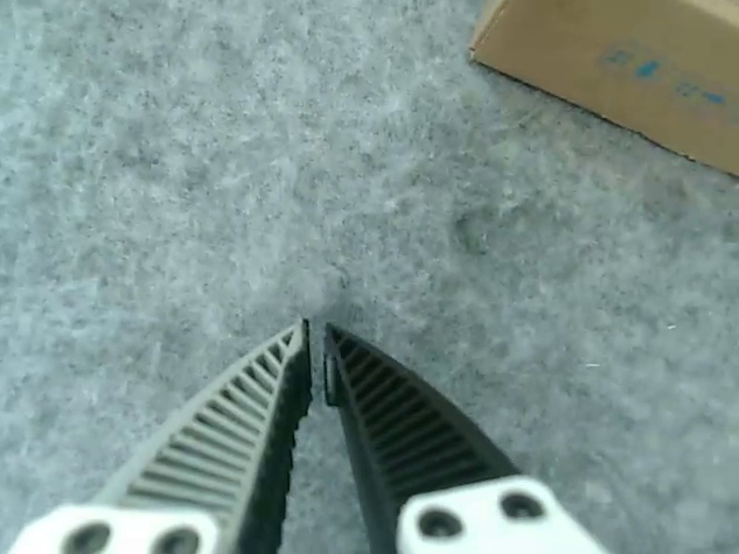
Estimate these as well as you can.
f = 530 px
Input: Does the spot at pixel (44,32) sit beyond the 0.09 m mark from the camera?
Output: yes
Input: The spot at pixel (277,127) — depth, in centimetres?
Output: 19.0 cm
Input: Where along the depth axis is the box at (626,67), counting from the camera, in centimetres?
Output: 18.0 cm
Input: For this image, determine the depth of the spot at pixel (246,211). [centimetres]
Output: 18.3 cm
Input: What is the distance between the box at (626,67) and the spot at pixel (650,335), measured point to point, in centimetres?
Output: 9.5 cm
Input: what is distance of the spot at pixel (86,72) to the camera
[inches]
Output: 7.3 in
